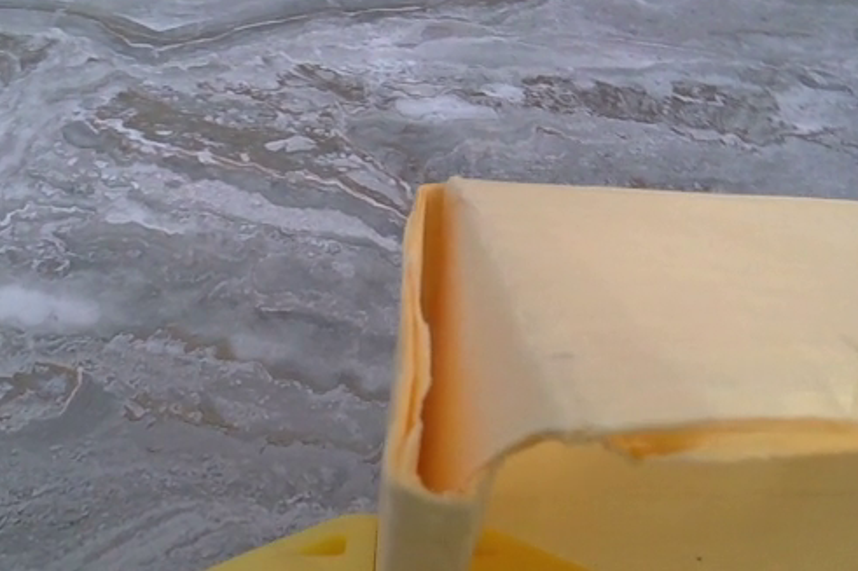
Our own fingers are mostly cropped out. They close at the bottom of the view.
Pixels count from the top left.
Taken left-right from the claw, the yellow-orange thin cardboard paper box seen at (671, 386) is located 19mm to the right.
